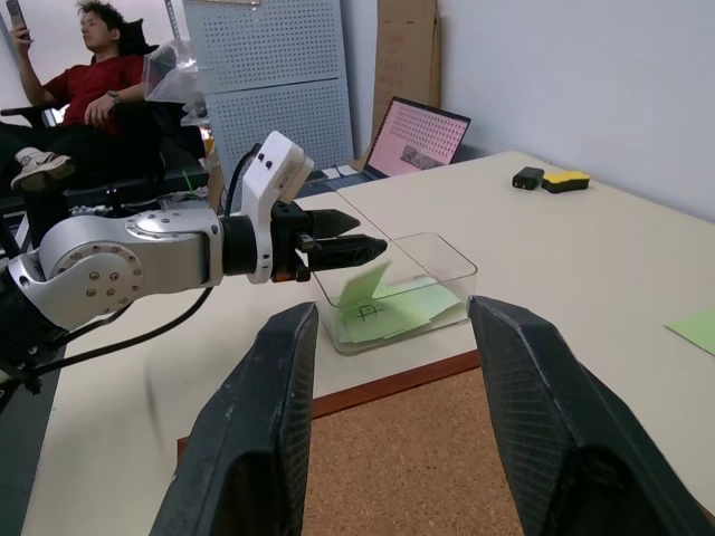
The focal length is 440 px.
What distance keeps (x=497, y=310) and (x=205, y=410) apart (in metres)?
0.06

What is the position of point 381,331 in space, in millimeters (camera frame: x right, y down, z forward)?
(28, 58, 418)

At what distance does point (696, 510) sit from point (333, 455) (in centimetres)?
27.5

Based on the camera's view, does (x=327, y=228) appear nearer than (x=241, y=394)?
No

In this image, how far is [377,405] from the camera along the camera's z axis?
339mm

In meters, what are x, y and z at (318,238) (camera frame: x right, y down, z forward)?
(-0.028, -0.027, 0.381)

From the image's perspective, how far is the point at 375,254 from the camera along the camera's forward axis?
41.5 centimetres

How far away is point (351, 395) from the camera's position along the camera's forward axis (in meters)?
0.35

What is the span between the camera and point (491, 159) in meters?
0.88

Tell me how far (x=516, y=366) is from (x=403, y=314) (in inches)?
14.37

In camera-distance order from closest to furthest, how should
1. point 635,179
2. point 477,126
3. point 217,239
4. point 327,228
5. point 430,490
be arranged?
point 430,490 → point 217,239 → point 327,228 → point 635,179 → point 477,126

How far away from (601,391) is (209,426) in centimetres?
5.7

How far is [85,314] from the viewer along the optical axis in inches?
11.37

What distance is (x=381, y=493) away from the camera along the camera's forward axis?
10.83 inches

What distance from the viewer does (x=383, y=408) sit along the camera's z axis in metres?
0.34

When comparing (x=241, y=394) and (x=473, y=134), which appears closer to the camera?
(x=241, y=394)

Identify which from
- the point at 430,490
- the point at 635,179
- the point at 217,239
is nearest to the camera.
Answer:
the point at 430,490

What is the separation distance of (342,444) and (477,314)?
24.1cm

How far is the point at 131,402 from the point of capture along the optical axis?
368 mm

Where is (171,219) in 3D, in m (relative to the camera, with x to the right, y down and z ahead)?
(-0.133, -0.037, 0.327)

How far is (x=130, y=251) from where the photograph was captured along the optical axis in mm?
290

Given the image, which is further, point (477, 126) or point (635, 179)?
point (477, 126)

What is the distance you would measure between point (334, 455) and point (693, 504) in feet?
0.90
